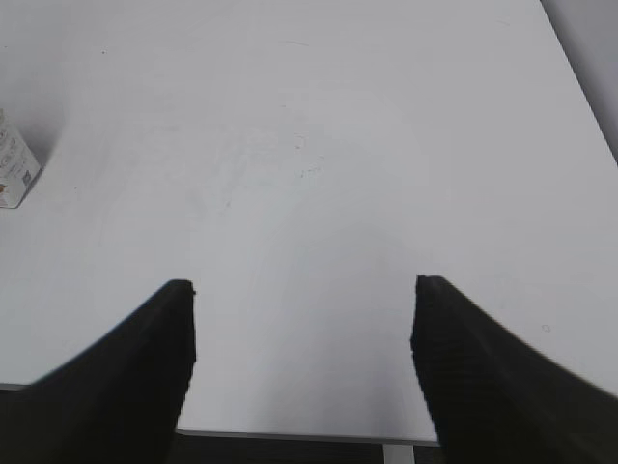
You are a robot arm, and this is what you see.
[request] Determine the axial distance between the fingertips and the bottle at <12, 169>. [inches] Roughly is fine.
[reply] approx. 11 inches
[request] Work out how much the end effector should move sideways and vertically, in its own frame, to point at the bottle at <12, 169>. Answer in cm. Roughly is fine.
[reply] 24 centimeters left; 6 centimeters down
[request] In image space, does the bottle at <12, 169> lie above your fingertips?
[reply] yes
